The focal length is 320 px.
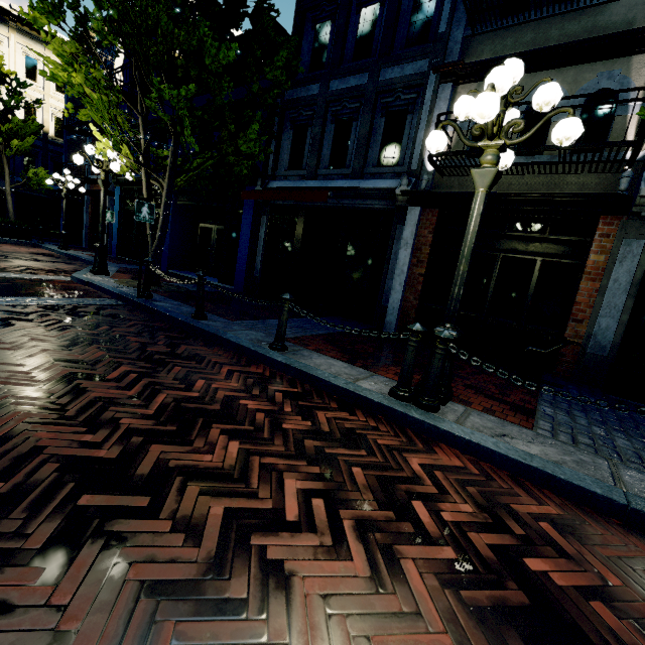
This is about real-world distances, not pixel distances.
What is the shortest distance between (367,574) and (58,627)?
128 centimetres

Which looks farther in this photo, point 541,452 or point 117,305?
point 117,305

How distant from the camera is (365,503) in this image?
2.11 meters

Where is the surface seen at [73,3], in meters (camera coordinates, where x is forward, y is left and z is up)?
(6.94, 5.37, 6.87)

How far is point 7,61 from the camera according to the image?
20.6 metres

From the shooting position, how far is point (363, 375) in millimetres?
4297

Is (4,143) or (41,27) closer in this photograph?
(41,27)

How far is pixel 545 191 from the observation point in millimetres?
6562

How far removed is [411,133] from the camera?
26.4ft

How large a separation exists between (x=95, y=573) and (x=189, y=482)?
66 centimetres

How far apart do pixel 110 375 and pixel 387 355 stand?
4.13m

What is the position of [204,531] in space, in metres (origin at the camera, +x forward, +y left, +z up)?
(1.70, 0.62, -1.10)

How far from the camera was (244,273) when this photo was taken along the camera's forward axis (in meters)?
11.1

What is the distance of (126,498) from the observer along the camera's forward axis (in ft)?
5.98

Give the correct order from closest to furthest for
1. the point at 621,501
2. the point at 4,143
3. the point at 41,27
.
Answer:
the point at 621,501
the point at 41,27
the point at 4,143

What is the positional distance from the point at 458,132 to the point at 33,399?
16.0 ft

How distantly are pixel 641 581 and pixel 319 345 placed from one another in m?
4.34

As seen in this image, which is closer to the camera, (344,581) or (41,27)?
(344,581)

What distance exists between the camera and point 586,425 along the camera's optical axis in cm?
385

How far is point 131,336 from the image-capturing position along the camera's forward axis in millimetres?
4727

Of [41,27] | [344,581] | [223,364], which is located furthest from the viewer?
[41,27]

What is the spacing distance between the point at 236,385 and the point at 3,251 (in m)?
14.3

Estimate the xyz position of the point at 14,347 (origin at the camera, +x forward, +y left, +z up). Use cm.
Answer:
(362, 346, -28)
